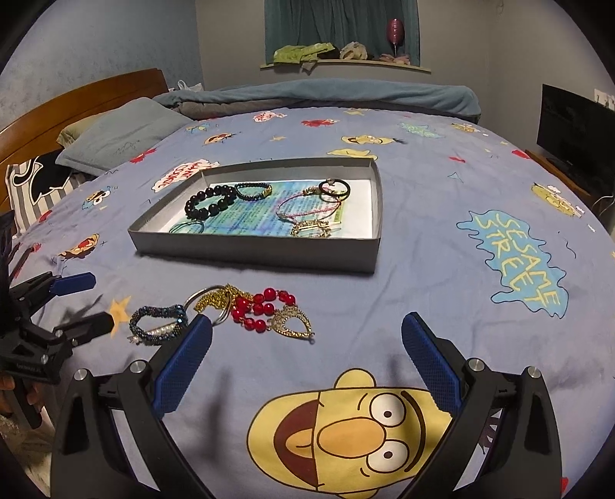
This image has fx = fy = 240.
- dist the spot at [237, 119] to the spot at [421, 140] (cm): 77.2
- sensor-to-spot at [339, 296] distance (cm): 17.5
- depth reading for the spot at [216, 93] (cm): 105.1
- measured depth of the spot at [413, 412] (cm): 10.4
